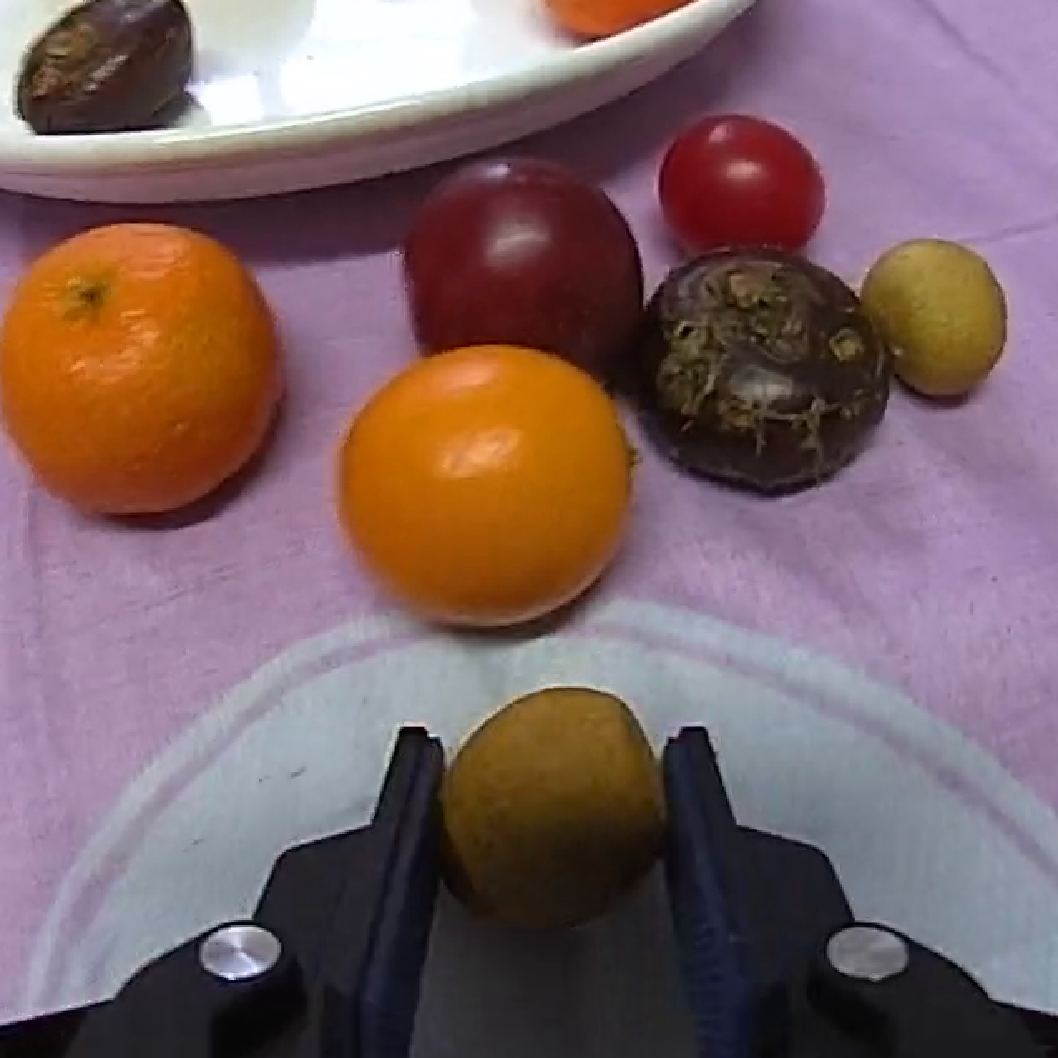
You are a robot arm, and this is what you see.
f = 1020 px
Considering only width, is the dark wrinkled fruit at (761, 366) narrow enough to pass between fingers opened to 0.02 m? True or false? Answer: False.
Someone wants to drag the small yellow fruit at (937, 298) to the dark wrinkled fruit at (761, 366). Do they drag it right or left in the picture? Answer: Left.
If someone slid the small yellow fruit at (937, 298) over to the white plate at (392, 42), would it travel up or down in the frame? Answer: Up.
